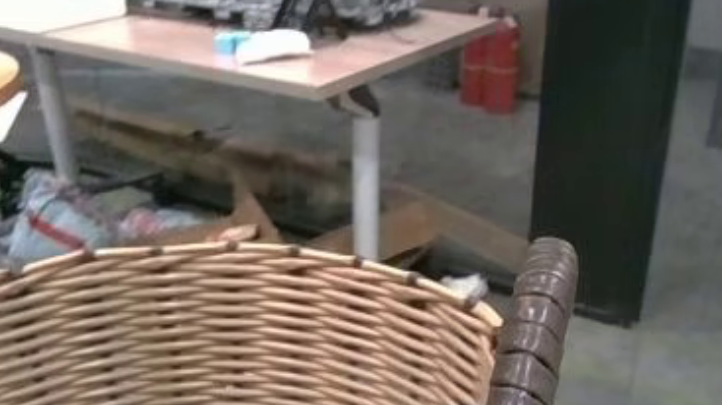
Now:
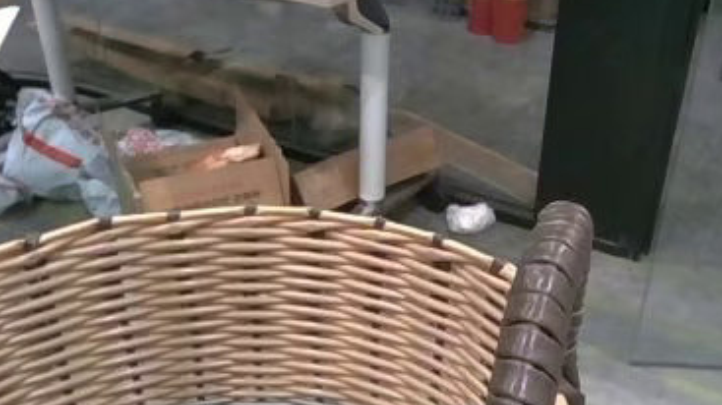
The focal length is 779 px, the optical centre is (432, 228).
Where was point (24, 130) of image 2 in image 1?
[30, 213]
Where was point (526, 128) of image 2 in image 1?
[518, 197]
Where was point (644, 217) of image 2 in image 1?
[633, 284]
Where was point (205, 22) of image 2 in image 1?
[205, 103]
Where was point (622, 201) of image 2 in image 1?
[610, 270]
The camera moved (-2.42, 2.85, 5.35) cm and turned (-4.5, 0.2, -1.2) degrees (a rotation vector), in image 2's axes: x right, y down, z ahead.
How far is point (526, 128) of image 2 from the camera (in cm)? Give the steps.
Match in image 1: (518, 197)
Lens distortion: small
With the camera's turn undone = (518, 197) rotated by (4.5, -0.2, 1.2) degrees = (517, 137)
Parallax in x = 517 − 526 = -9 px, too small to triangulate
Depth by eye ≈ 205.9 cm
